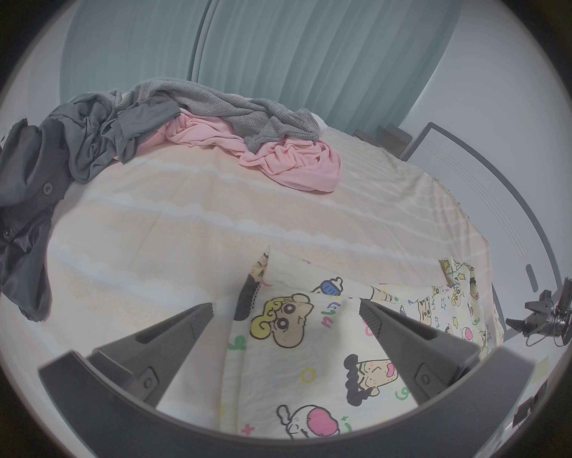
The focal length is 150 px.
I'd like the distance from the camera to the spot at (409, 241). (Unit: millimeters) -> I'd estimate 250 millimeters.
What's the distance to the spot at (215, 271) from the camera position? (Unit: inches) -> The depth is 4.4 inches.
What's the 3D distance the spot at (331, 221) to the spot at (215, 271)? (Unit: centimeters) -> ~15.2 centimeters
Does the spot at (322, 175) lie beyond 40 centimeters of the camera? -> No.
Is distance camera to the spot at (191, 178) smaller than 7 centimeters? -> No.
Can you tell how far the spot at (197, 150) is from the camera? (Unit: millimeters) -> Roughly 207 millimeters.
